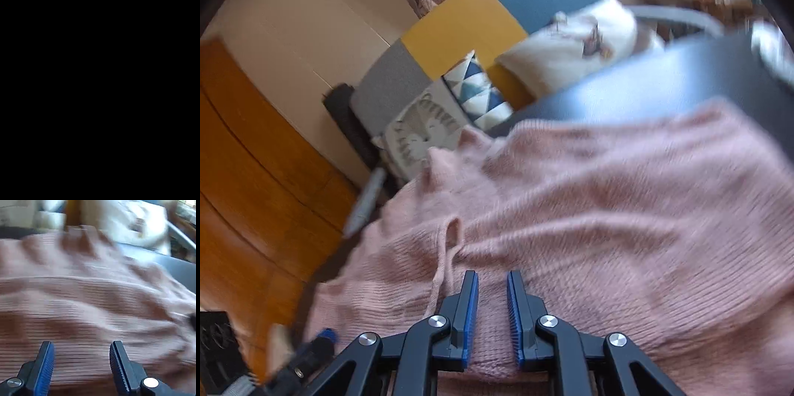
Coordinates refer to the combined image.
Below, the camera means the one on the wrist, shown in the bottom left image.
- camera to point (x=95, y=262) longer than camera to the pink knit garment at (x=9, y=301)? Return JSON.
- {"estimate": true}
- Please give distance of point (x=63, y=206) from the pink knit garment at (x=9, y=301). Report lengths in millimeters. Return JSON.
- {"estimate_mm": 680}
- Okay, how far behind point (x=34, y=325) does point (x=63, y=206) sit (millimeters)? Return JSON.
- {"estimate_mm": 568}
